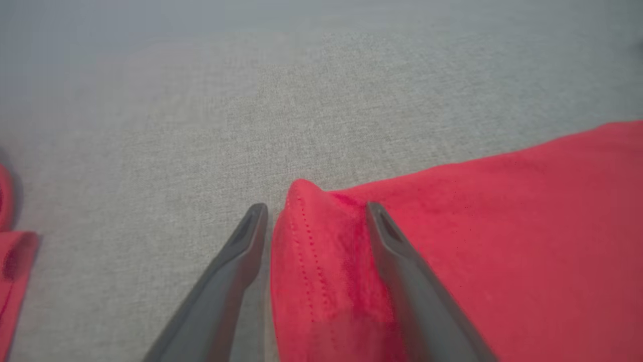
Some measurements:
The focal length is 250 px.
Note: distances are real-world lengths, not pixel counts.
What is the direct line distance between point [545, 130] and point [400, 41]? Roughly is fine. Spell it out.
eleven centimetres
Need the closer of point [130, 313] and point [339, 22] to the camera.
point [130, 313]
What's the camera depth reading for point [400, 41]? Roughly is fine. Spell it out.
nineteen centimetres
Please tell me the depth of point [378, 284] as seen from the camera. Roughly is fine. Spell it out.
nine centimetres
